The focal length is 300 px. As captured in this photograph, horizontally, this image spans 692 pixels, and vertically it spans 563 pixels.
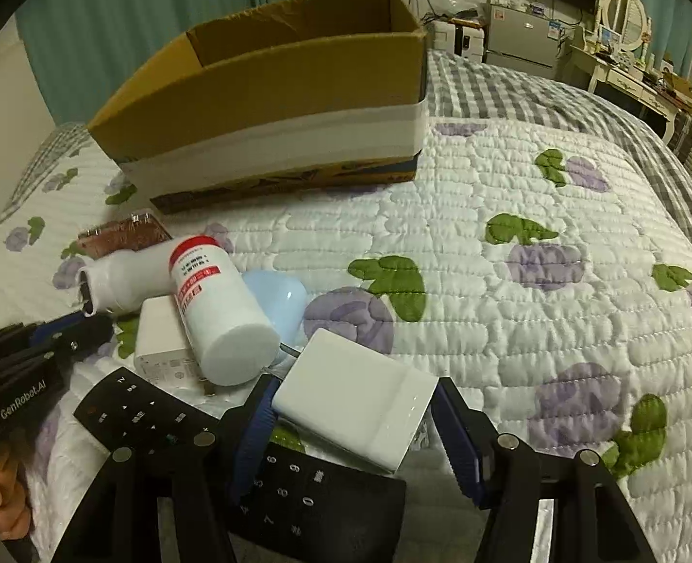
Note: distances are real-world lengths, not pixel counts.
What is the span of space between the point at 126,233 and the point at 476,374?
0.721 feet

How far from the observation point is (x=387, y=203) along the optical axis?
192 millimetres

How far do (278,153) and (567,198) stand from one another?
0.20 meters

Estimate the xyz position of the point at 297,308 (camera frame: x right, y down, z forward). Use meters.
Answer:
(-0.024, 0.014, 0.149)

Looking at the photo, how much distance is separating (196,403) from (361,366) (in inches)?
3.50

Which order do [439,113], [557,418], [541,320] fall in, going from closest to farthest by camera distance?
[557,418] → [541,320] → [439,113]

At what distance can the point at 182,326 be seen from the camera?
0.14 metres

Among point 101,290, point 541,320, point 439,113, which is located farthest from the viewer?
point 439,113

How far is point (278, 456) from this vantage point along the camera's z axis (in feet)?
0.31

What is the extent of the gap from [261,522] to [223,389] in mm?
72

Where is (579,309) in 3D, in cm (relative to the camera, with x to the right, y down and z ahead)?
(11.4, 1.2, 11.4)

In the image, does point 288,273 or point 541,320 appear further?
point 288,273

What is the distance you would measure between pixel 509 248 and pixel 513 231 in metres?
0.01

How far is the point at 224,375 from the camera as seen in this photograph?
0.387 feet

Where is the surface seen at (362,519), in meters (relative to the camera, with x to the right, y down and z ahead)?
(0.005, 0.080, 0.078)

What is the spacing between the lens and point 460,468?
0.07 meters

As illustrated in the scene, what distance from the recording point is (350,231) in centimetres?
18.2

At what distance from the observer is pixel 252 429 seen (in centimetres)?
8.1

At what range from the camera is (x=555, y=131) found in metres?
0.20

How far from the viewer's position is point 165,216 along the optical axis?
22.4 cm

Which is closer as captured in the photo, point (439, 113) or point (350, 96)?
point (350, 96)

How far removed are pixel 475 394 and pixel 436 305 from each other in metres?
0.05

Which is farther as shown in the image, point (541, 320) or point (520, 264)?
point (520, 264)
